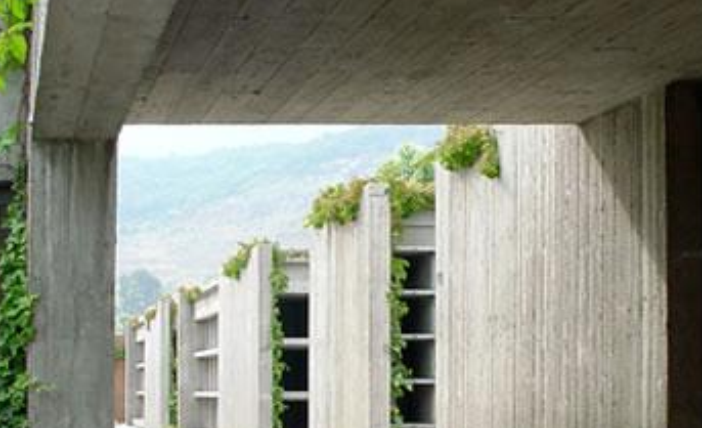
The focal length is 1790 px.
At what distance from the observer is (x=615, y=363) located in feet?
34.6

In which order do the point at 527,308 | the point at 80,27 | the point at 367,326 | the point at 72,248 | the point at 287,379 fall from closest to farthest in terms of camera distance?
the point at 80,27
the point at 72,248
the point at 527,308
the point at 367,326
the point at 287,379

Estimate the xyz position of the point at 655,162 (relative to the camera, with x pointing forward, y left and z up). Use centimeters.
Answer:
(1013, -174, 29)

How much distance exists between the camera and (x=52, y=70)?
6.16m

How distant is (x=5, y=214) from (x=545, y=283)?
14.8 ft

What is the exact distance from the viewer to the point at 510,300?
1280 cm

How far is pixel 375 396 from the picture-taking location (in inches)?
685

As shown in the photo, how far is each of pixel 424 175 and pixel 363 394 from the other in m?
5.32

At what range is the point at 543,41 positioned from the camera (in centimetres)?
889

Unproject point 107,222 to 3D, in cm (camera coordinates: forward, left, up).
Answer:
(765, 104, -4)

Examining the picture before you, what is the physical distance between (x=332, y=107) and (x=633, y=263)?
2055mm

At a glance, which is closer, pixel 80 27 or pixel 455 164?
pixel 80 27

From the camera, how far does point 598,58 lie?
928cm

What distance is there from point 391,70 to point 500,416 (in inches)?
164

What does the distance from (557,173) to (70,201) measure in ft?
16.1

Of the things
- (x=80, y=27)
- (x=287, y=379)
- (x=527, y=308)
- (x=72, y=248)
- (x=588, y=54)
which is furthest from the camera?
(x=287, y=379)

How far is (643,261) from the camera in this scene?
10151 mm

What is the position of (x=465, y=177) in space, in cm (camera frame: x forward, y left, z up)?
(1416, -91, 29)

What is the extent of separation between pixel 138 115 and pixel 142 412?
38.1m

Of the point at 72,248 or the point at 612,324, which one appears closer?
the point at 72,248

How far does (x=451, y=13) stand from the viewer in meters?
8.20

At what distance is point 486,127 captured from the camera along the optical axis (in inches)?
540

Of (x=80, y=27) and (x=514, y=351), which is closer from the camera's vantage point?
(x=80, y=27)
